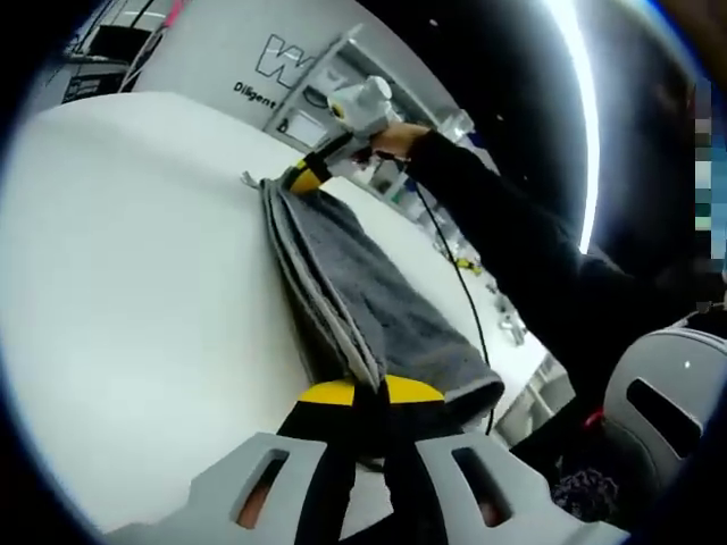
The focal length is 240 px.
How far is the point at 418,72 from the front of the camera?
7.492 ft

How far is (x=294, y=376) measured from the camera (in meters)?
0.122

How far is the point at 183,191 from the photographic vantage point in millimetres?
177

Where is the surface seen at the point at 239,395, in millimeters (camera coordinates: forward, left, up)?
(90, 60, -58)

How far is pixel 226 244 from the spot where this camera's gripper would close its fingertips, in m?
0.140

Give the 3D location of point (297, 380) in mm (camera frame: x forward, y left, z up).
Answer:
(120, 39, -61)

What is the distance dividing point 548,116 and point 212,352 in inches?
132.37

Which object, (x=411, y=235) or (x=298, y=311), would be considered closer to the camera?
(x=298, y=311)

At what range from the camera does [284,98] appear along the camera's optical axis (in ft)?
6.466

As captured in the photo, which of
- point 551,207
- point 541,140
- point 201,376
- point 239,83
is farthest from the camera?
point 551,207

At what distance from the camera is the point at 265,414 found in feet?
0.297

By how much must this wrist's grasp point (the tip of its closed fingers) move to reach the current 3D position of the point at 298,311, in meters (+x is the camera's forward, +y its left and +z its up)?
(0.045, 0.048, 0.021)

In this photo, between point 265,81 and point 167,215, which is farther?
point 265,81

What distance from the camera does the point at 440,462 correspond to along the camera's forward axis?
0.165 feet

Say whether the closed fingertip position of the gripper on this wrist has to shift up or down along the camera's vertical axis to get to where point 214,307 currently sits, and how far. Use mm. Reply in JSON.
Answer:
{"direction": "up", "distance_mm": 30}

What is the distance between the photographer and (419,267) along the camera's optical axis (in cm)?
56.7

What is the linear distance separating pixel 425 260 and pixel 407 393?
62.3cm

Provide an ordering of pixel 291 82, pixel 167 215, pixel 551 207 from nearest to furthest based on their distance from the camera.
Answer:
1. pixel 167 215
2. pixel 291 82
3. pixel 551 207

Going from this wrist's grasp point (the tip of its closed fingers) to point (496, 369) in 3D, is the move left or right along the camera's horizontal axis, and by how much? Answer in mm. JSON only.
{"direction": "right", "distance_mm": 224}

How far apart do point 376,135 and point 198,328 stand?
1.045ft

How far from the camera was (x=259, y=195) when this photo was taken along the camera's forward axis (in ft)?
0.961

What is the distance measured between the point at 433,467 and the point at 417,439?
0.49 inches

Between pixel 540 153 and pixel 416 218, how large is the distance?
7.405 feet

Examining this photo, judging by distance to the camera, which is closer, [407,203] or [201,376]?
[201,376]

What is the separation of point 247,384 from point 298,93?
7.269ft

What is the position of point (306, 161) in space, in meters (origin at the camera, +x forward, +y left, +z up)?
(0.324, 0.092, 0.163)

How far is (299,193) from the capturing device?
0.325 m
